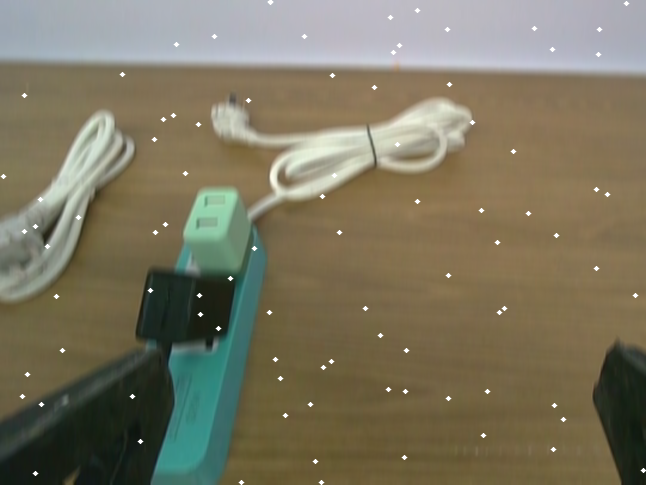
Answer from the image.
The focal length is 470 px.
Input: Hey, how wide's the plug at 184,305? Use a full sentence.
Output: The true width of the plug at 184,305 is 3.3 cm.
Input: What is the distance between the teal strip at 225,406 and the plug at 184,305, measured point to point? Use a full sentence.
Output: Measured in 3D, the distance from the teal strip at 225,406 to the plug at 184,305 is 6.8 cm.
